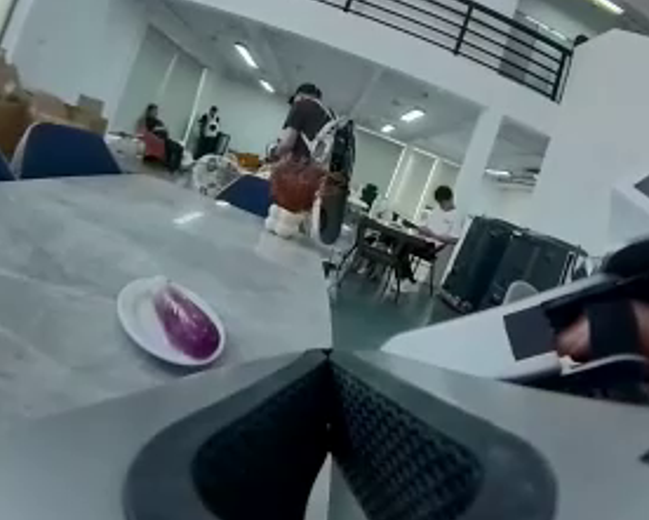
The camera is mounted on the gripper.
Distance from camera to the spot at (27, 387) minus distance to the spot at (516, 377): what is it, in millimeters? 127 millimeters
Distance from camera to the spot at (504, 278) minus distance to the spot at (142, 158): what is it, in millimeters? -2002 millimeters
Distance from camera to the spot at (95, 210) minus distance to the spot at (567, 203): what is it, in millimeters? -2800 millimeters
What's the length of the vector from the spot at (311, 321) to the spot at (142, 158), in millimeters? 5717 millimeters
